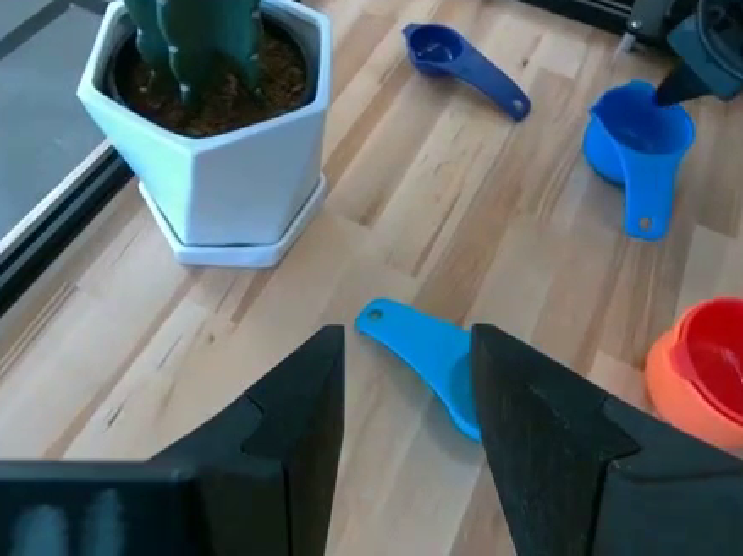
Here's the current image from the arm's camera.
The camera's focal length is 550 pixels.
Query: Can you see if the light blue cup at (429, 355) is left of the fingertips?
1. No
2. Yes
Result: 1
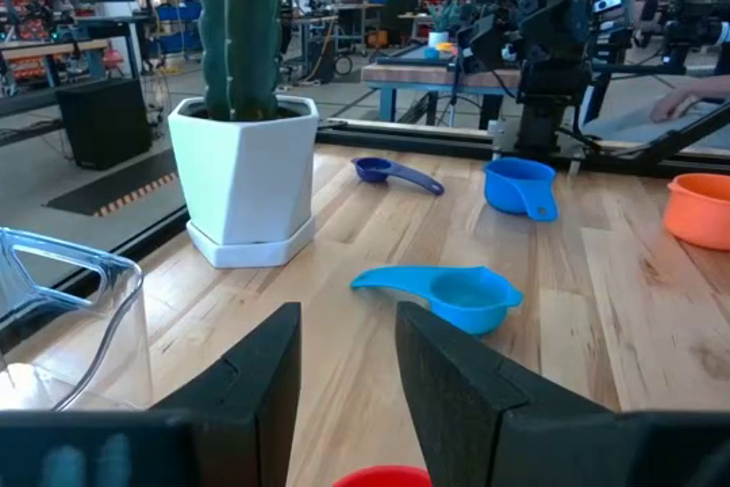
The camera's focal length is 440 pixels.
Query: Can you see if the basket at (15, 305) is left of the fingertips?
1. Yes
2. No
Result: 1
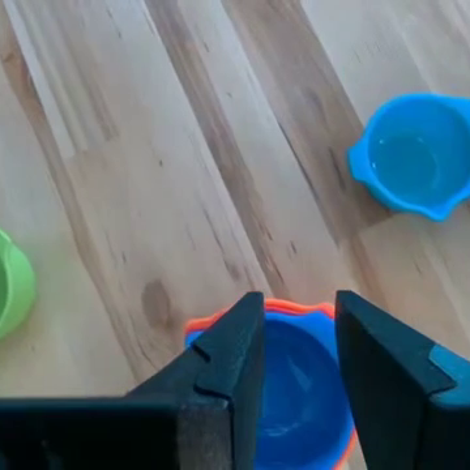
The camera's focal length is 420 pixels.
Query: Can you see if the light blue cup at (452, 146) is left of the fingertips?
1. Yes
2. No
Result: 2
